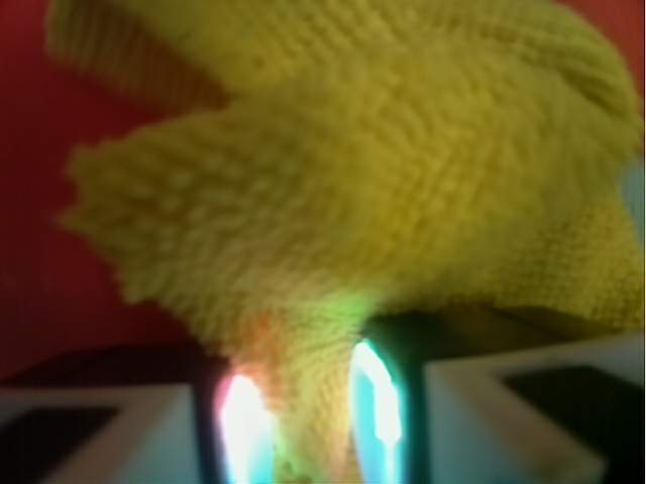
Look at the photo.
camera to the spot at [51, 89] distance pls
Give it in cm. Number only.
5.8
